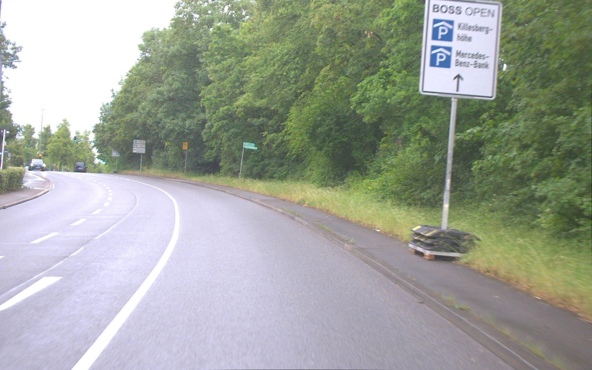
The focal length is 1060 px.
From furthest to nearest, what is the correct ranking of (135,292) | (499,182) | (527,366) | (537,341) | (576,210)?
(499,182)
(576,210)
(135,292)
(537,341)
(527,366)

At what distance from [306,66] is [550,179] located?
20170 mm

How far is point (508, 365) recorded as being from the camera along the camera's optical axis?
8.38m

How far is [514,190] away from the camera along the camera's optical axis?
83.5ft

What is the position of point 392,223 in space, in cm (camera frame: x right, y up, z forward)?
(222, -95, 2374)

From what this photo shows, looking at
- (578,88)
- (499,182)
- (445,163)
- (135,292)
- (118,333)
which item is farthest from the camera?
(445,163)

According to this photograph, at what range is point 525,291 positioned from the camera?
41.6 feet

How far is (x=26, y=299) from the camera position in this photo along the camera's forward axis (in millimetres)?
11808

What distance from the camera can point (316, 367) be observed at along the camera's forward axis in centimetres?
809

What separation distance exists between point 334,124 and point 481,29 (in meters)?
29.6

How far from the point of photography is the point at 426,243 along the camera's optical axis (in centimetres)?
1770

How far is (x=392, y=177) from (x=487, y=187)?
1092 cm

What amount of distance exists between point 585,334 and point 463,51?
8.60 meters

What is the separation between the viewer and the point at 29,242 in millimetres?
20545

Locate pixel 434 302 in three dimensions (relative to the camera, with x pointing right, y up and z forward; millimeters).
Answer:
(1563, -1329, 11719)

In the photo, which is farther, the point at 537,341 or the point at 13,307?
the point at 13,307

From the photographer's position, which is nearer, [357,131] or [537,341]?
[537,341]

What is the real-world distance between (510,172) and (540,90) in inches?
106

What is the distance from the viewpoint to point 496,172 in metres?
25.4

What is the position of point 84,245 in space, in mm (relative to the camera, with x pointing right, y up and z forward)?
(-3869, -1179, 19487)

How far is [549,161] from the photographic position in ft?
74.3

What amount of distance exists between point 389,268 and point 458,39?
14.0 ft

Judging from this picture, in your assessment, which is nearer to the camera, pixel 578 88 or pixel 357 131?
pixel 578 88
